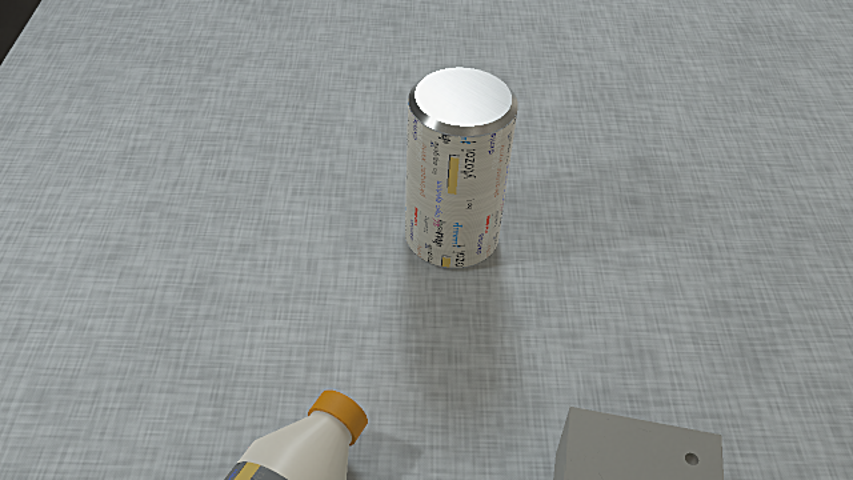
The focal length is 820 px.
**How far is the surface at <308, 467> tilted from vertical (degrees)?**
66 deg

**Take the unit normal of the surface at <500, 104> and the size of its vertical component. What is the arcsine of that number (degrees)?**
90 deg

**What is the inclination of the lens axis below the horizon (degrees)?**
46 deg

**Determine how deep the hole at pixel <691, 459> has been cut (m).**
0.003 meters

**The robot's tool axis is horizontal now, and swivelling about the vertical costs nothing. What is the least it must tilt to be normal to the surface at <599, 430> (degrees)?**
90 deg

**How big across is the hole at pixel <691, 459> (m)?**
0.007 meters

